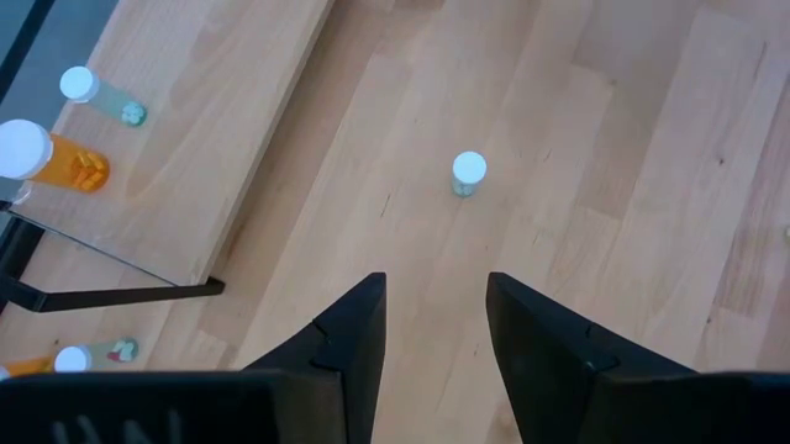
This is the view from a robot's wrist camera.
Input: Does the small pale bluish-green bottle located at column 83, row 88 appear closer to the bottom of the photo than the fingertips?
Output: no
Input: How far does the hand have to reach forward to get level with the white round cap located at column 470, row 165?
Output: 22.3 centimeters
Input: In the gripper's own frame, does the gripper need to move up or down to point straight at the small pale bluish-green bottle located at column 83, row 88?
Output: up
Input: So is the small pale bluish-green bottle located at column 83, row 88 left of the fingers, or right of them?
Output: left
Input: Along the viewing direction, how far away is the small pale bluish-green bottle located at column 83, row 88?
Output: 30.6 centimeters
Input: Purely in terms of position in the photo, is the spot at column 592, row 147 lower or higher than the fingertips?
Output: higher
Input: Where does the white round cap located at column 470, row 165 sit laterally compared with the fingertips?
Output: right 4.7 centimeters
